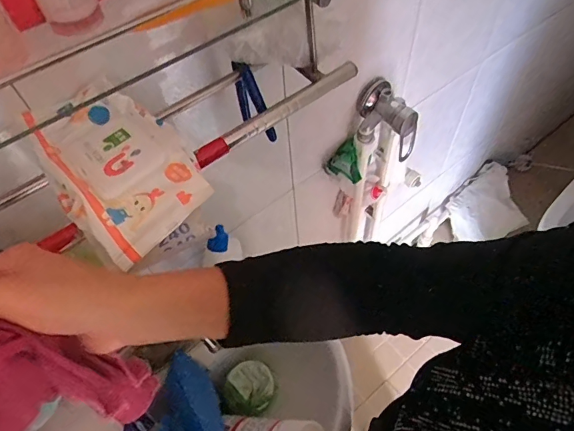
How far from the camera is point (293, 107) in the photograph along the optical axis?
0.456 meters

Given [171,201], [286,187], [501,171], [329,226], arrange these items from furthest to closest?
[501,171]
[329,226]
[286,187]
[171,201]

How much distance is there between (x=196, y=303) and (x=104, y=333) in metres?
0.065

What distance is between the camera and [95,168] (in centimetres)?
38.3

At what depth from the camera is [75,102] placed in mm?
427

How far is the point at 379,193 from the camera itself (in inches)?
40.01

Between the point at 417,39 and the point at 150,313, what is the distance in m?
1.007

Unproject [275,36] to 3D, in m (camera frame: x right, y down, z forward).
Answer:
(-0.012, -0.185, 0.442)

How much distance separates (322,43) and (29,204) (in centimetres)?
36.3

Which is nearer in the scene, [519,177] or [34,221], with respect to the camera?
[34,221]

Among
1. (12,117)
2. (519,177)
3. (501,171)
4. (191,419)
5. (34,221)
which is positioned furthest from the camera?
(519,177)

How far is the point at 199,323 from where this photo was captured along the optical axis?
0.331 meters

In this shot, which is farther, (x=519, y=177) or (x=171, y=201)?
(x=519, y=177)

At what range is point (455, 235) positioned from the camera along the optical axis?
1.710 meters

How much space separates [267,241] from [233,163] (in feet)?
0.667

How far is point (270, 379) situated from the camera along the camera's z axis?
810 millimetres

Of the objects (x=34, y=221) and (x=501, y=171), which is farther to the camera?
(x=501, y=171)

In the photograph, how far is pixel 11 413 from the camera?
0.275 meters

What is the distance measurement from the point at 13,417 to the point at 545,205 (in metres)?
2.712

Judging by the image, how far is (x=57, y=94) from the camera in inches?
16.87

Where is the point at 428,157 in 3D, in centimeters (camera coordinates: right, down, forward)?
(47.3, -19.3, 139.9)

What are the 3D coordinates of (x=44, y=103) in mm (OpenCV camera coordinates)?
(-234, -108, 428)

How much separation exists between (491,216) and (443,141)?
0.576m
